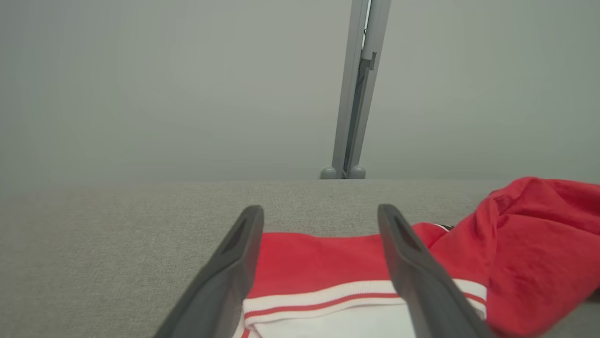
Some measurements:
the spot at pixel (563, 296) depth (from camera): 16.8 centimeters
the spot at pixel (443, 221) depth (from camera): 31.7 centimeters
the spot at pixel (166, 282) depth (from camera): 23.2 centimeters
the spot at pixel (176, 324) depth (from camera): 6.2 centimeters
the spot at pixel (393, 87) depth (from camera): 63.4 centimeters
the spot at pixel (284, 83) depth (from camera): 61.0 centimeters
